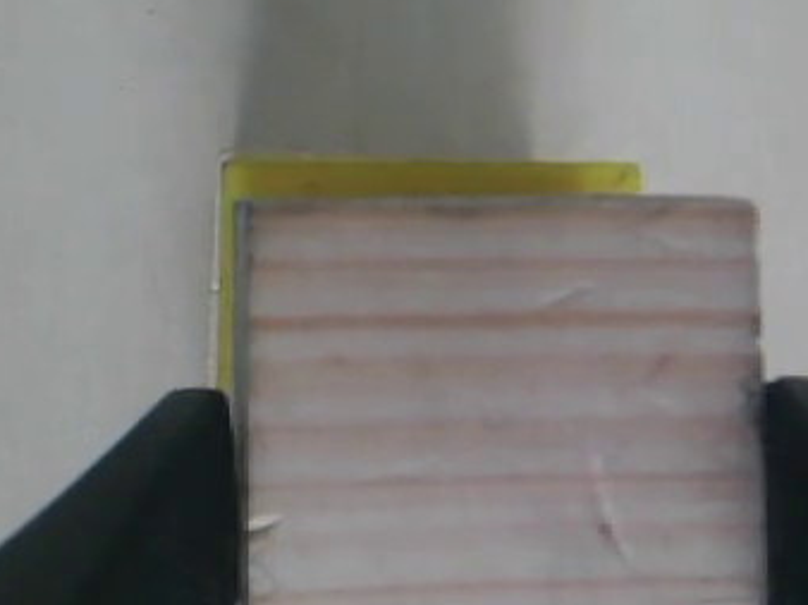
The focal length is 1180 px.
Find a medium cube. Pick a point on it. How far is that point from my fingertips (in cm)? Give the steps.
Where the fingertips would meet: pixel (494, 474), depth ~ 12.0 cm
Medium cube: pixel (503, 443), depth ~ 10.8 cm
Forward = object depth - fingertip depth = 10.8 - 12.0 = -1.2 cm
Right of the fingertips ~ 0.1 cm
Down from the fingertips ~ -0.6 cm
Straight-line distance = sqrt(forward**2 + right**2 + down**2) = sqrt((-1.2)**2 + 0.1**2 + (-0.6)**2) = 1.3 cm
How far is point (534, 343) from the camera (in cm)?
11.0
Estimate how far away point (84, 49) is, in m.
0.296
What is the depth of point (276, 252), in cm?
10.6
